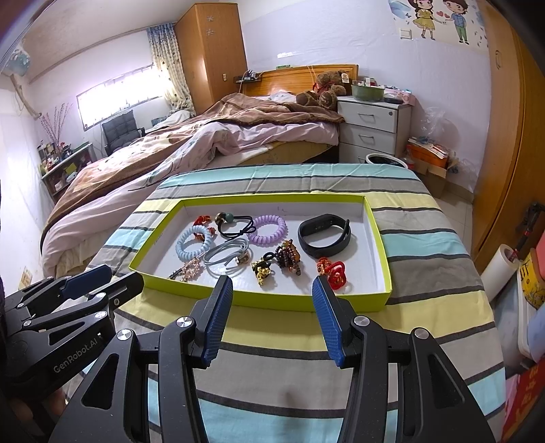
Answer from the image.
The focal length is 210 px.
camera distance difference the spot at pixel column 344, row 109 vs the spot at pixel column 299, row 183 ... 705 millimeters
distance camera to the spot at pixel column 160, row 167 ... 672 millimeters
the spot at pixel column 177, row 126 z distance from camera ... 1684 millimeters
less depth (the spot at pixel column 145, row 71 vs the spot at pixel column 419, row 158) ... the spot at pixel column 419, row 158
